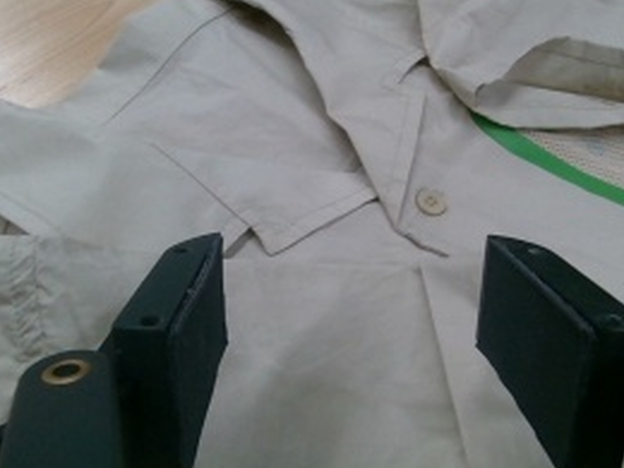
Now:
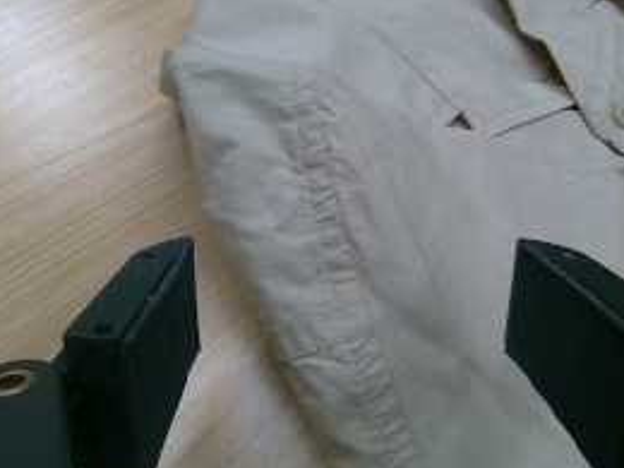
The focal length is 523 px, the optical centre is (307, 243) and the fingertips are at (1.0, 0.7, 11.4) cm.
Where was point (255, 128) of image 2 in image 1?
out of view
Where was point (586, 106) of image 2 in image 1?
[386, 199]
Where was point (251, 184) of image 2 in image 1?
out of view
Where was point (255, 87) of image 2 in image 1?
out of view
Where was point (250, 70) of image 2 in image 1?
out of view
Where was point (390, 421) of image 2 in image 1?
out of view
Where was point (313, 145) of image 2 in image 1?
[30, 331]
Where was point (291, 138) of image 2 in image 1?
[10, 323]
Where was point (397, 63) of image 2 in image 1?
[182, 182]
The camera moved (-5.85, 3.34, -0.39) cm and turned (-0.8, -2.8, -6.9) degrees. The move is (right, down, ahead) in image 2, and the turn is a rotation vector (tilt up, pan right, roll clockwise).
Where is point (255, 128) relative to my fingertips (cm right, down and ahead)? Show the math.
In image 1: out of view, so can't triangulate
Depth ≈ 12.3 cm
Right of the camera = (x − centre x) × depth ÷ focal length = (255 − 307) × 12.3 ÷ 523 = -1.2 cm
Down from the camera = (y − centre y) × depth ÷ focal length = (128 − 243) × 12.3 ÷ 523 = -2.7 cm
Offset = (right, down, depth) − fingertips = (-1.2, -2.7, 12.3) − (1.0, 0.7, 11.4) = (-2.2, -3.4, 0.9) cm
Between the fingers? no
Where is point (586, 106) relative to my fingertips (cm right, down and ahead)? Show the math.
In image 1: (386, 199)
Lens distortion: small
With the camera's turn undone = (386, 199) rotated by (0.8, 2.8, 6.9) degrees = (418, 203)
Disparity in x = 418 − 586 = -168 px
Pixels from centre = 418 − 307 = 111 px
Depth = (focal length × move right − pixels from centre × move ahead) ÷ disparity = (523 × (-5.85) − 111 × (-0.39)) ÷ (-168) = (-3059.55 − (-43.29)) ÷ (-168) = -3016.26 ÷ (-168) = 18.0 cm
Right of the camera = (x − centre x) × depth ÷ focal length = (586 − 307) × 18.0 ÷ 523 = 9.6 cm
Down from the camera = (y − centre y) × depth ÷ focal length = (106 − 243) × 18.0 ÷ 523 = -4.7 cm
Offset = (right, down, depth) − fingertips = (9.6, -4.7, 18.0) − (1.0, 0.7, 11.4) = (8.6, -5.4, 6.6) cm
Between the fingers? no
